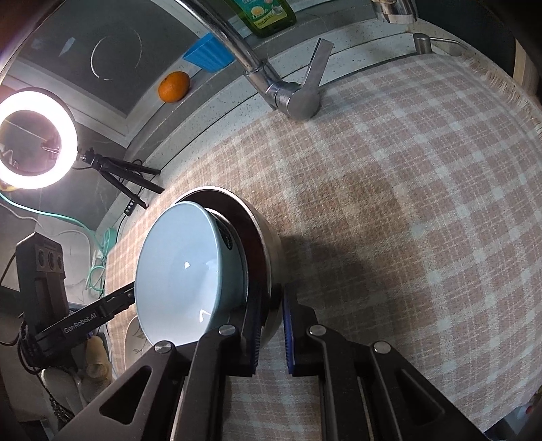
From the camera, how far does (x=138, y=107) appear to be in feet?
1.280

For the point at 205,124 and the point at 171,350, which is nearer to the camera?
the point at 171,350

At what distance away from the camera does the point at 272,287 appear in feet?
0.375

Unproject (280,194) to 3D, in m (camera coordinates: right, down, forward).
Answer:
(0.008, -0.042, 0.209)

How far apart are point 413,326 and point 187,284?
0.580 feet

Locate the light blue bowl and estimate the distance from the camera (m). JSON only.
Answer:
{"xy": [183, 271], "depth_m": 0.154}

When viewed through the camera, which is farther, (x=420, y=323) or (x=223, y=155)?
(x=223, y=155)

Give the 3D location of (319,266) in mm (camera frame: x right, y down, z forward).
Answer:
(39, 26, 172)

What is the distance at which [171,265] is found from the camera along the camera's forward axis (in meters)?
0.158

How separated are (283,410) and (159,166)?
0.535 metres

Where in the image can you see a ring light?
[34, 139]

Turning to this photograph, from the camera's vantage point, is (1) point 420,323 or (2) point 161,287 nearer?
(1) point 420,323

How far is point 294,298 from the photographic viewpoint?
104 mm

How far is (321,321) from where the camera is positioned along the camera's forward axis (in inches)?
6.23

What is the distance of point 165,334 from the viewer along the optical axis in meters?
0.128

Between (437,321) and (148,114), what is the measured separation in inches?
26.34

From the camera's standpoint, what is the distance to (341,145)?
0.619 feet

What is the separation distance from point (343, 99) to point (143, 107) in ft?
1.623

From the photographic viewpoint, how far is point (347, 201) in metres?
0.174
